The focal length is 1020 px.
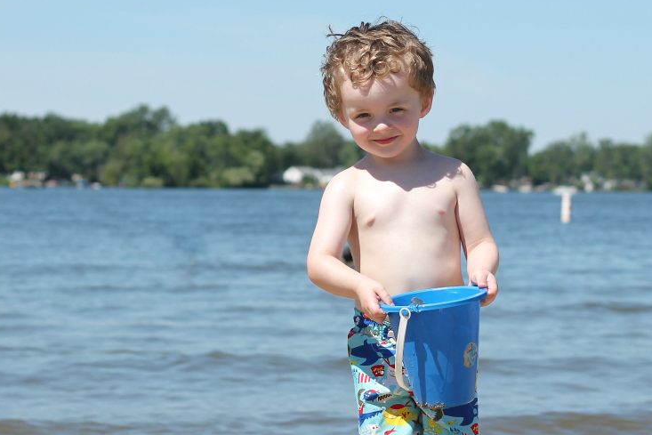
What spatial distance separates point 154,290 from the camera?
15579 millimetres

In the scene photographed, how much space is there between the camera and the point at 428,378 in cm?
279

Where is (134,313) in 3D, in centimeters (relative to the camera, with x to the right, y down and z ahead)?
(-228, 115, 1235)

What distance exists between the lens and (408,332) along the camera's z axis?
9.02 ft

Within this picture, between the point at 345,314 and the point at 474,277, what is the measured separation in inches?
367

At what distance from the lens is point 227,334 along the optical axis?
1053 centimetres

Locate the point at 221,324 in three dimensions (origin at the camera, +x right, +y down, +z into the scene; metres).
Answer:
(-1.15, 1.18, 11.35)

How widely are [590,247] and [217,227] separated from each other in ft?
53.2

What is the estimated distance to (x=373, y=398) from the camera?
2941mm

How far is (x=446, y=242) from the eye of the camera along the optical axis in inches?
117

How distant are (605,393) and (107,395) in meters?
3.56

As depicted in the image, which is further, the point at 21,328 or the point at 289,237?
the point at 289,237

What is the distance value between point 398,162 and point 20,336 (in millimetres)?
8051

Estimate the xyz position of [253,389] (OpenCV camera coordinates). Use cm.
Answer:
(-53, 126, 750)

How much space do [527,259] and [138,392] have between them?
56.9ft

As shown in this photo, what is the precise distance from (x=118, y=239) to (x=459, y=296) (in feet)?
91.4

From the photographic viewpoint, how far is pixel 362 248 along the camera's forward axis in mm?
3022

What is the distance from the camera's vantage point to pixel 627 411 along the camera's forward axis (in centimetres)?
663

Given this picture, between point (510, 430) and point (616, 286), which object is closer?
point (510, 430)

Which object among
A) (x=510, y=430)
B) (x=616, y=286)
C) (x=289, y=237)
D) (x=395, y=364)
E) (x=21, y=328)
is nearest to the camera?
(x=395, y=364)

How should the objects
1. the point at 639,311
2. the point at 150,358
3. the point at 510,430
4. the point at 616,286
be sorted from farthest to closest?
1. the point at 616,286
2. the point at 639,311
3. the point at 150,358
4. the point at 510,430

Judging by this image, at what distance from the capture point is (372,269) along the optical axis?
9.82 feet

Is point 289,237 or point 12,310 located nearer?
point 12,310
